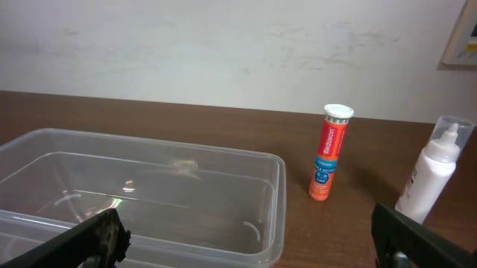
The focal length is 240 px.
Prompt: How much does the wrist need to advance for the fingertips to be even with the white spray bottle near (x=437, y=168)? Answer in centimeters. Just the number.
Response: 15.0

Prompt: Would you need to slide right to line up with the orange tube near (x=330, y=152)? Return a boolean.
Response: True

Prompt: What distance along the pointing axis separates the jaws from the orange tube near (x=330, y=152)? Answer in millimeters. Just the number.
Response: 200

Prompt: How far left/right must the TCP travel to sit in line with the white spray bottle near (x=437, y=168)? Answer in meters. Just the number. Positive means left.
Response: -0.217

